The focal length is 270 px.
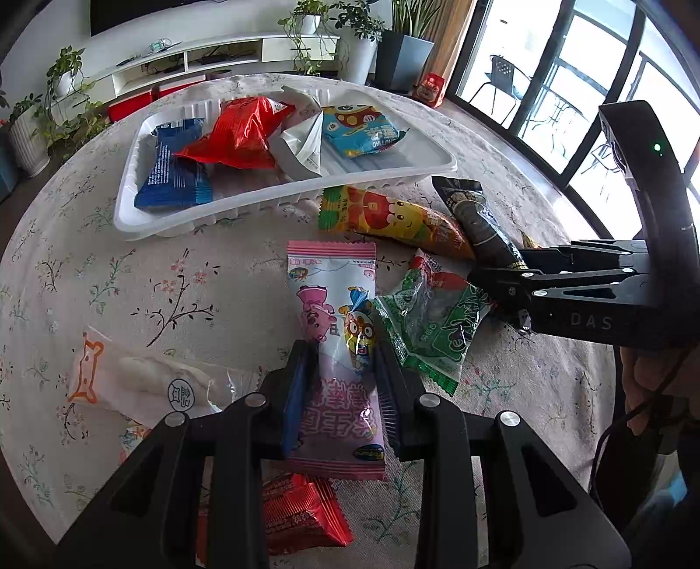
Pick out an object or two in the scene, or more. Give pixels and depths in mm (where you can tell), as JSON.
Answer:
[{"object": "pink cartoon snack packet", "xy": [335, 315], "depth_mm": 117}, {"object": "clear bread wrapper", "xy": [145, 381]}, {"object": "white tray", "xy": [420, 171], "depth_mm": 197}, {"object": "red packet", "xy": [298, 512], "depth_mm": 78}]

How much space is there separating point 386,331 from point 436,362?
0.116 ft

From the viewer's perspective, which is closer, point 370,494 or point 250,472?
point 250,472

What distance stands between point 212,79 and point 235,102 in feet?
6.073

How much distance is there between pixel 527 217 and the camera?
244 millimetres

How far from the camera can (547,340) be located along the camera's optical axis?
15.8 centimetres

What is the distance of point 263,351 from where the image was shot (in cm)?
13.0

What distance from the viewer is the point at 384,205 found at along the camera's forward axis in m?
0.157

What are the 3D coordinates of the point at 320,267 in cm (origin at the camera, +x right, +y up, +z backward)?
(-1.1, 0.7, -13.4)

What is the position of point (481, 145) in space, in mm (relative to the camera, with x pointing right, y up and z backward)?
(210, 205, -331)

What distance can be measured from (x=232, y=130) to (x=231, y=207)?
0.072 metres

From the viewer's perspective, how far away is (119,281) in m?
0.133

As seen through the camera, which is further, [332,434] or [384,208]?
[384,208]

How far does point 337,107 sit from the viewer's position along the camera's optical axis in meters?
0.235

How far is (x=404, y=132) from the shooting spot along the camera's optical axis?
234mm

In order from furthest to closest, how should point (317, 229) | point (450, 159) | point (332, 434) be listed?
1. point (450, 159)
2. point (317, 229)
3. point (332, 434)

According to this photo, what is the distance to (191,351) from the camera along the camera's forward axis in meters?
0.122

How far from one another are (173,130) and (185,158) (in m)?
0.048
